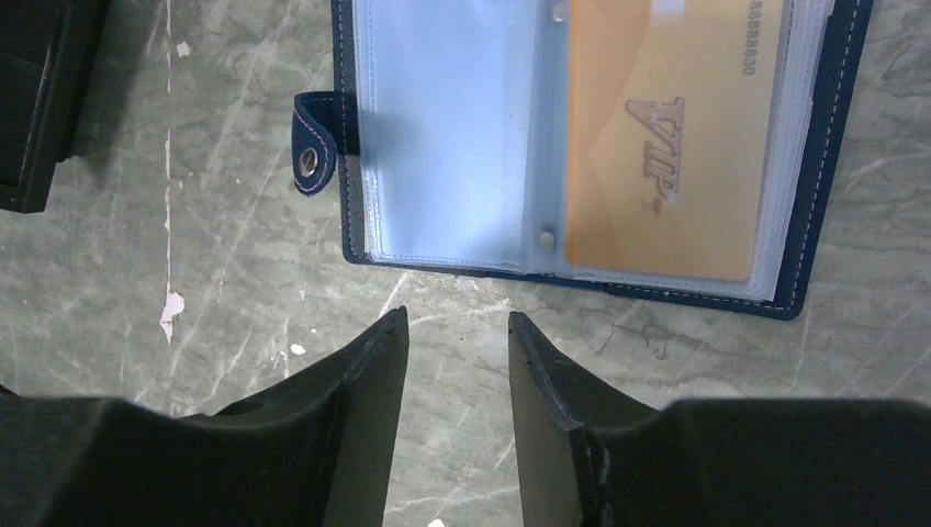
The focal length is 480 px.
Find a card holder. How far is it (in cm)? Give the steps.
Pixel: (444, 118)
Edge pixels: (316, 93), (835, 161)
Size in pixels = sqrt((835 - 316)^2 + (161 - 93)^2) = 523 px
True size ≈ 16.2 cm
Depth = focal length * true size / size in pixels = 480 * 16.2 / 523 = 14.9 cm
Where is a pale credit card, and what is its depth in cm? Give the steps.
Pixel: (670, 57)
Edge pixels: (568, 135), (765, 140)
Size in pixels = sqrt((765 - 568)^2 + (140 - 135)^2) = 197 px
True size ≈ 5.4 cm
Depth = focal length * true size / size in pixels = 480 * 5.4 / 197 = 13.2 cm
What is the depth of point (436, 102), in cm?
15.9
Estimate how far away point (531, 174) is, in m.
0.154
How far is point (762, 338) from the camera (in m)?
0.154
